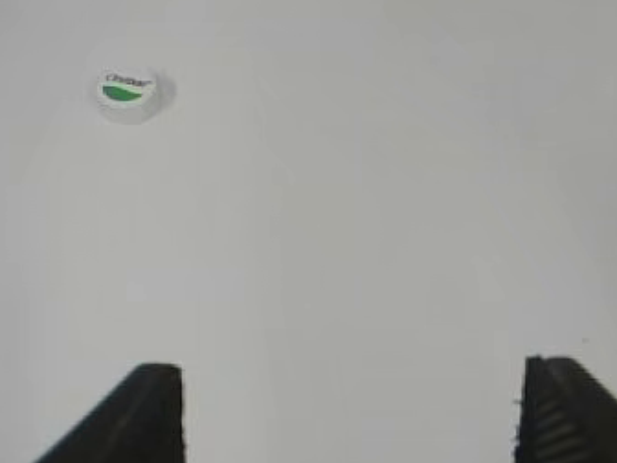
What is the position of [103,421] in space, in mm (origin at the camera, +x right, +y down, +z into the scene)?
(-22, 21, 100)

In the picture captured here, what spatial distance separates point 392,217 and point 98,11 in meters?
0.22

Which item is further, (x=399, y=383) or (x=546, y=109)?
(x=546, y=109)

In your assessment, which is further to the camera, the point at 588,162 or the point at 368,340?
the point at 588,162

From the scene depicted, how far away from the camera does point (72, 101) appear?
1.569ft

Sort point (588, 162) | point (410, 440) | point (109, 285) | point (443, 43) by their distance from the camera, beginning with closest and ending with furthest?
point (410, 440), point (109, 285), point (588, 162), point (443, 43)

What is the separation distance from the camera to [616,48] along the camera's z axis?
50.1cm

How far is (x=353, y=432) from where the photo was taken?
364 mm

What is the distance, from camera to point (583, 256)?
41.5 cm

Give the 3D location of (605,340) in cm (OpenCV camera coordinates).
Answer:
(13.0, 4.8, 38.8)

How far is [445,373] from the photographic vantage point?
1.245 ft

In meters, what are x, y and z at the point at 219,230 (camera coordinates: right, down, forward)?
(-0.042, 0.000, 0.427)

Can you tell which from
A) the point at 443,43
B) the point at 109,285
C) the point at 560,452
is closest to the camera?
the point at 560,452

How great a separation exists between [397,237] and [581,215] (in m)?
0.09

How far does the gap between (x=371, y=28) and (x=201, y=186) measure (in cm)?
14.6

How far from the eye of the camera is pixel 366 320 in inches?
15.58

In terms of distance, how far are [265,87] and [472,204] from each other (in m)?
0.13

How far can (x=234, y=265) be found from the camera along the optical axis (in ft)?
1.36

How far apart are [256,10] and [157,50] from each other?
6.3 cm

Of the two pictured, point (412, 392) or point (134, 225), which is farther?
point (134, 225)

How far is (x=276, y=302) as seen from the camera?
1.320 feet

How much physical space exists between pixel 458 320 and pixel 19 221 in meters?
0.21

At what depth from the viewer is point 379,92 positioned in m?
0.48
